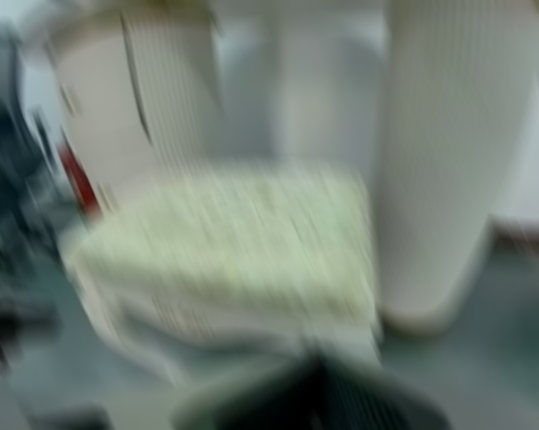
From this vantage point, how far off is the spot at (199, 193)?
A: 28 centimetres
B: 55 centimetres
A
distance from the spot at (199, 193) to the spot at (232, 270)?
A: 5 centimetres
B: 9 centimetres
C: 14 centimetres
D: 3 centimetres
C
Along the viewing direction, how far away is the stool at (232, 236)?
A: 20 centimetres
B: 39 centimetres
A
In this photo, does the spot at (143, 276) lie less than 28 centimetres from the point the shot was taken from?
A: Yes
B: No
A
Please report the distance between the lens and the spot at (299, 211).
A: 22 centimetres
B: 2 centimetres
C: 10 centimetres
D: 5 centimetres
A
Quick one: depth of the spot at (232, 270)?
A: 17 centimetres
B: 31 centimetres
A
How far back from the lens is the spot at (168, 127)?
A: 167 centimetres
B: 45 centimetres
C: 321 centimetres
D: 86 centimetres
B
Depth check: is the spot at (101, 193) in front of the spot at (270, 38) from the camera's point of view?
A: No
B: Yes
B
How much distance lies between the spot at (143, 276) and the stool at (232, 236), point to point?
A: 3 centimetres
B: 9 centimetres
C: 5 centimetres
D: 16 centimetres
B
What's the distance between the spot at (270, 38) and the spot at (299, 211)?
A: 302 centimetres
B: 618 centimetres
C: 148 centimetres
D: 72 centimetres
D
